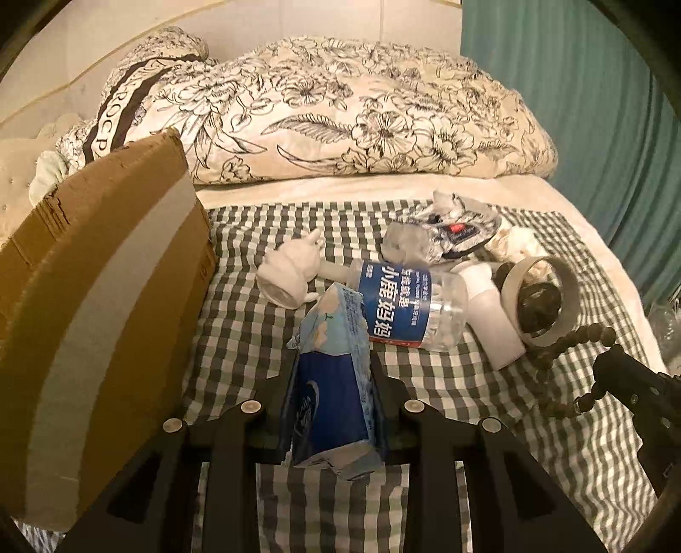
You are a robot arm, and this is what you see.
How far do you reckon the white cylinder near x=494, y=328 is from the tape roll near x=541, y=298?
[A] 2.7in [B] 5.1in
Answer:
A
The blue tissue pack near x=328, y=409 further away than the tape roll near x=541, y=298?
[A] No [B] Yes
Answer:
A
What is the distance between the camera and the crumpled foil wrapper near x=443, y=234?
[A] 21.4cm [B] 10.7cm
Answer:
A
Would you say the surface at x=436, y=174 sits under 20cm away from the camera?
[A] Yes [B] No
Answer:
B
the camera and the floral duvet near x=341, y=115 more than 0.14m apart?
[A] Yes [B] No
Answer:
A
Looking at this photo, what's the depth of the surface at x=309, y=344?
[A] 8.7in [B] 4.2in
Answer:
B
